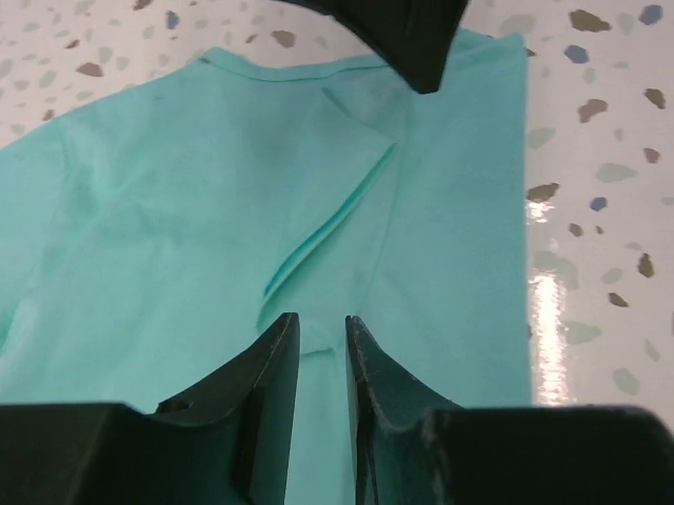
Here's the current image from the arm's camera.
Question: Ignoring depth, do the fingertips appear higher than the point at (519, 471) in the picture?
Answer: Yes

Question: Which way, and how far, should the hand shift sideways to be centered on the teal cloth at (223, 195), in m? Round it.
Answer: Left by 0.07 meters

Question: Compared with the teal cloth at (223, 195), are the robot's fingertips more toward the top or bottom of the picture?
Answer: Bottom

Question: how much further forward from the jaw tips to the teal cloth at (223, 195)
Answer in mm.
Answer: 140 millimeters

